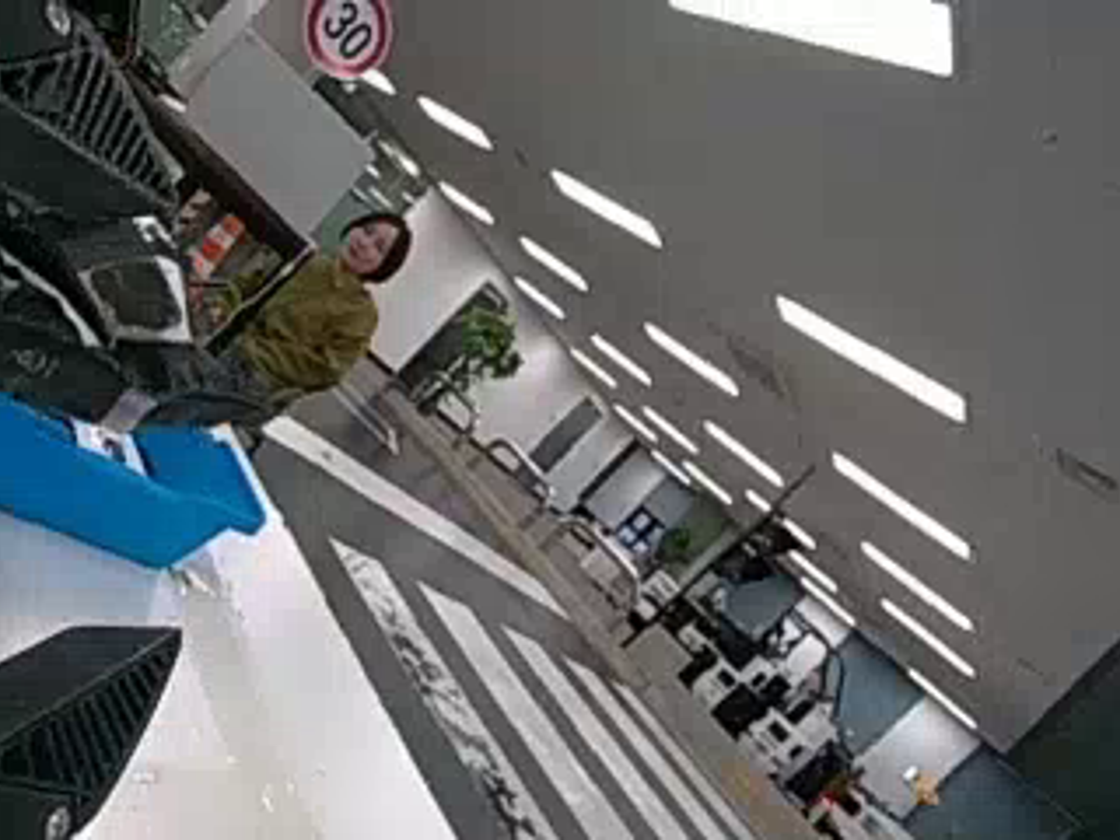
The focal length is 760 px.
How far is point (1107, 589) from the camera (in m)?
4.361
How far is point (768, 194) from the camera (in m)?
3.850
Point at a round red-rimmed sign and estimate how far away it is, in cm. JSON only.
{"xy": [341, 57], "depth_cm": 362.1}
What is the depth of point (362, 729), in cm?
57.1
